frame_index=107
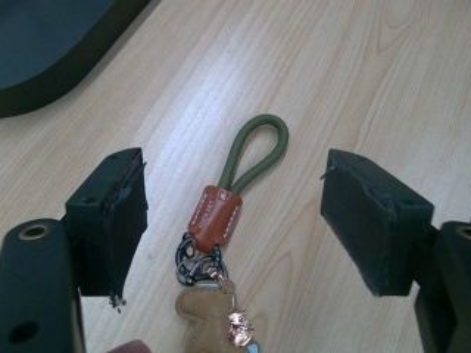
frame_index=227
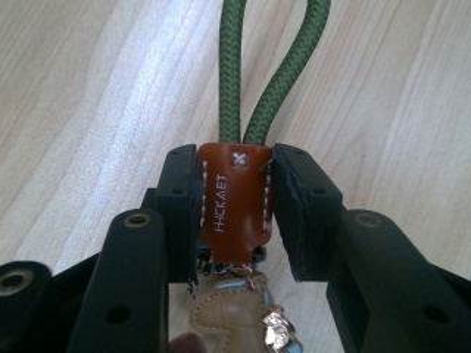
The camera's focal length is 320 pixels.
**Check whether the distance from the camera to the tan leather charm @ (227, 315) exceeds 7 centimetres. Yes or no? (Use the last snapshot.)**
Yes

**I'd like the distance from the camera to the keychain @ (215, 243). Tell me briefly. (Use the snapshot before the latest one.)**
The z-distance from the camera to the keychain @ (215, 243) is 19.2 centimetres.

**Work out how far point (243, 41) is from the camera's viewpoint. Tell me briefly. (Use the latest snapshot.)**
The z-distance from the camera to point (243, 41) is 15.1 centimetres.

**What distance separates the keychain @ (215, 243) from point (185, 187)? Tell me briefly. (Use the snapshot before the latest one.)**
Between the keychain @ (215, 243) and point (185, 187), the distance is 4.3 centimetres.

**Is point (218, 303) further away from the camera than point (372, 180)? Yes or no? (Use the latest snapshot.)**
No

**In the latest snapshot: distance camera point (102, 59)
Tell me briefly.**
The camera sees point (102, 59) at a depth of 14.0 centimetres.

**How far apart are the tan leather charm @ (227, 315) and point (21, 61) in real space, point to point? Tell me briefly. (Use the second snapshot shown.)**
The distance separating the tan leather charm @ (227, 315) and point (21, 61) is roughly 13.6 centimetres.

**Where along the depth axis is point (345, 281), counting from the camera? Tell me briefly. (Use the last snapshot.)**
Looking through the camera, point (345, 281) is about 7.4 centimetres away.

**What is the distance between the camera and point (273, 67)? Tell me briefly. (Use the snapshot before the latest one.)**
Measured from the camera, point (273, 67) is 24.8 centimetres away.

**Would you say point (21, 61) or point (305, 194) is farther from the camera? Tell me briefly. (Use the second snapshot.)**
Of point (21, 61) and point (305, 194), the camera is farther from point (21, 61).

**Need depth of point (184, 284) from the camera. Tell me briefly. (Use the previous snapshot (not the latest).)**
The range from the camera to point (184, 284) is 18.7 centimetres.

